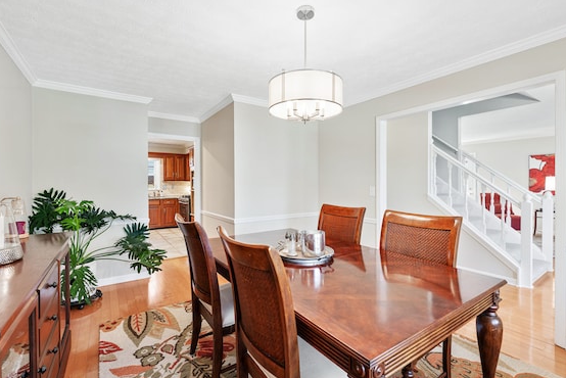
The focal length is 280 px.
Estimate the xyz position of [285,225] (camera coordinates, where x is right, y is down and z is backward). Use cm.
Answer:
(4, 51, -399)

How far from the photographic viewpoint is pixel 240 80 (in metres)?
3.05

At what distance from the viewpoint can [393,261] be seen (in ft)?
5.49

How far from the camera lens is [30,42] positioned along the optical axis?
88.3 inches

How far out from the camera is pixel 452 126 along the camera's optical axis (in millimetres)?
5048

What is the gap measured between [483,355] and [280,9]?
7.25 feet

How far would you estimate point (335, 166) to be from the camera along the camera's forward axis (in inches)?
159

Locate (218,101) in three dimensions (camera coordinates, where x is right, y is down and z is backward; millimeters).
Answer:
(-865, -1165, -3800)

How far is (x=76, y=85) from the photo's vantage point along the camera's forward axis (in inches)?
125

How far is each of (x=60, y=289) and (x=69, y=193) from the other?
1772mm

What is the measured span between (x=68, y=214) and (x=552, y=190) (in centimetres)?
932

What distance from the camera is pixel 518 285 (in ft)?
10.5

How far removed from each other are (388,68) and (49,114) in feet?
11.9

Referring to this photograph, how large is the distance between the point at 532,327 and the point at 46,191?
4.79 m

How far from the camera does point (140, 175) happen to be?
144 inches

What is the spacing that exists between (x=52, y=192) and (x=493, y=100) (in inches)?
233

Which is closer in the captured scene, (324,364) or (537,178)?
(324,364)

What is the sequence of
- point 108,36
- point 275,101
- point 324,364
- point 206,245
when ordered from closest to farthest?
point 324,364 < point 206,245 < point 275,101 < point 108,36

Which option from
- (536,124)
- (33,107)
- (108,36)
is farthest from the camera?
(536,124)

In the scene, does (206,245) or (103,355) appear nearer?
(206,245)

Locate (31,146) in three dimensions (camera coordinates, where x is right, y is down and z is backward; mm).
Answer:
(-2604, -437, -2941)

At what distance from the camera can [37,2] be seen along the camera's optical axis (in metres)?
1.75

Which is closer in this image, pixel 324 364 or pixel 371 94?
pixel 324 364
